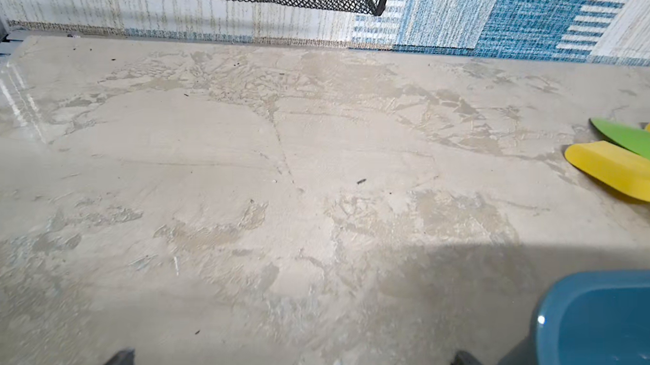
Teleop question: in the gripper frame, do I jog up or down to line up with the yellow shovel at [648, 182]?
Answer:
Down.
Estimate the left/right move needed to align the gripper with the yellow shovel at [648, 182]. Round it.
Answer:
28 cm right.
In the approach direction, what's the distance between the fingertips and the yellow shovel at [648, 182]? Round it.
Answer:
Approximately 16 cm.
